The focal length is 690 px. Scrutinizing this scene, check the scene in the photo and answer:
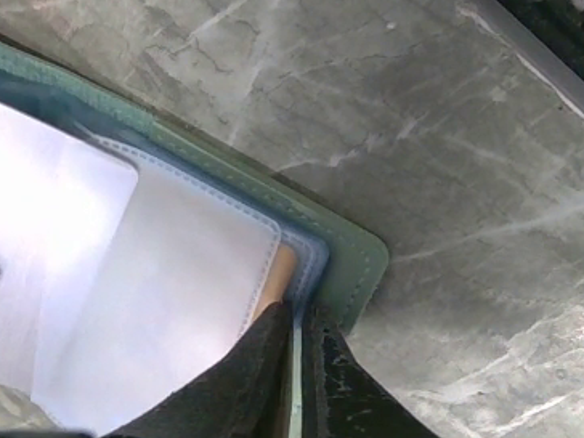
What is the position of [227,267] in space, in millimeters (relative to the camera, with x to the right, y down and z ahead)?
(-14, 11, 154)

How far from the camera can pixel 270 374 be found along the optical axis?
0.103m

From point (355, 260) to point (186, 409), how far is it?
0.216ft

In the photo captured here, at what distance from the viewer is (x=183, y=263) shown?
6.23 inches

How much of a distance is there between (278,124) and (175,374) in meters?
0.068

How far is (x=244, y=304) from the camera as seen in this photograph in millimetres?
155

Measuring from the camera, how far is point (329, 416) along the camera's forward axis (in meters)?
0.085

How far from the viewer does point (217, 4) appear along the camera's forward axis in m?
0.136

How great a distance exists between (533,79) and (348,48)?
3.4 cm

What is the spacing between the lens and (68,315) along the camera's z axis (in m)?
0.175

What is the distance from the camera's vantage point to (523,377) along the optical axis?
0.141 m

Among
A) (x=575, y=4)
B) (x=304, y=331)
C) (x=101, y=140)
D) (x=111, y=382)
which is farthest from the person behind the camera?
(x=111, y=382)

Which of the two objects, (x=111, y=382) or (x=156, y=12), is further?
(x=111, y=382)

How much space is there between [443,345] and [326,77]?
62 millimetres

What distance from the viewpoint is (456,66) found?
12.1cm

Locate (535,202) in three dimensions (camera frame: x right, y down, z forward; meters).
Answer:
(0.045, -0.003, 0.125)

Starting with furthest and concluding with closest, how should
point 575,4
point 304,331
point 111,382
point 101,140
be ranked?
point 111,382 → point 101,140 → point 304,331 → point 575,4

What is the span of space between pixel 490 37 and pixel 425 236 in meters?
0.041

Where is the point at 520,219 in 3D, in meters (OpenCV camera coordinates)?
(0.043, 0.000, 0.128)

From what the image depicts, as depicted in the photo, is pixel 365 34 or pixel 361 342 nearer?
pixel 365 34

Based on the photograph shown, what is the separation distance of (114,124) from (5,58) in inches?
1.19

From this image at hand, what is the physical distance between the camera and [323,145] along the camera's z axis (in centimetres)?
13.9

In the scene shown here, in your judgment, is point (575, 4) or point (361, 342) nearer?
point (575, 4)
